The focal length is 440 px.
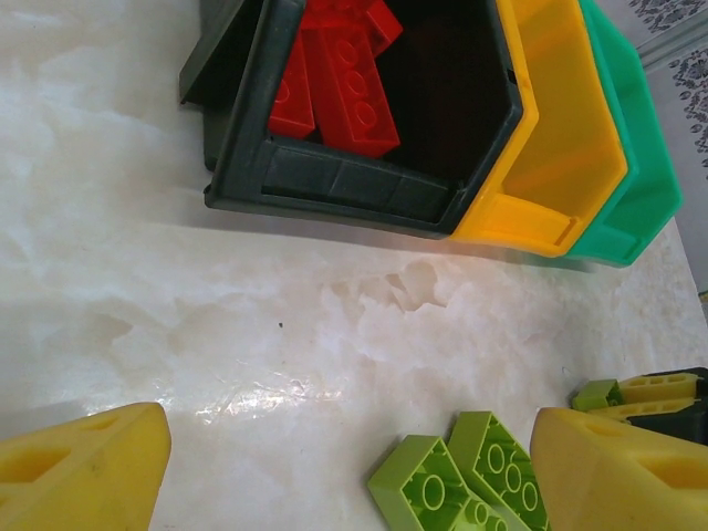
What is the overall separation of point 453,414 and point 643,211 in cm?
25.3

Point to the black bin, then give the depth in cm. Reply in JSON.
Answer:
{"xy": [332, 188], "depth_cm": 16.4}

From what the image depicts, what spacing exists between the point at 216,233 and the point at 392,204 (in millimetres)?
72

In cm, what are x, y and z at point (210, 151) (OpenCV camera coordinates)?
(-5.3, -4.6, 16.8)

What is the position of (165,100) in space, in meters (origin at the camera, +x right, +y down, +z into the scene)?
(-0.071, -0.066, 0.169)

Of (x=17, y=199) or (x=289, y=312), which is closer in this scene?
(x=17, y=199)

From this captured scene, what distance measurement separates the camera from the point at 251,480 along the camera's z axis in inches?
6.03

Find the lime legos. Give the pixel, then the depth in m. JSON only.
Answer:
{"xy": [443, 487], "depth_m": 0.179}

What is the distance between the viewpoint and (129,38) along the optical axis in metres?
0.166

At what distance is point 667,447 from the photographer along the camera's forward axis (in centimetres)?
7.2

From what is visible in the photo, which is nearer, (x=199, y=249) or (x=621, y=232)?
(x=199, y=249)

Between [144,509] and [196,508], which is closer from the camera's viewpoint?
[144,509]

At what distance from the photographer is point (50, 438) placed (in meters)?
0.073

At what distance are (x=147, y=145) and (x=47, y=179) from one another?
0.036 m

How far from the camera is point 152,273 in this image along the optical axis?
0.492 ft

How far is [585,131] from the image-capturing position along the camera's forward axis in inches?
10.72

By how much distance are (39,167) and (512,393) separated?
0.260 metres

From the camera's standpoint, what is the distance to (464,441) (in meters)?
0.207

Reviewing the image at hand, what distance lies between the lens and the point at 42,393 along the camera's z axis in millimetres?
122
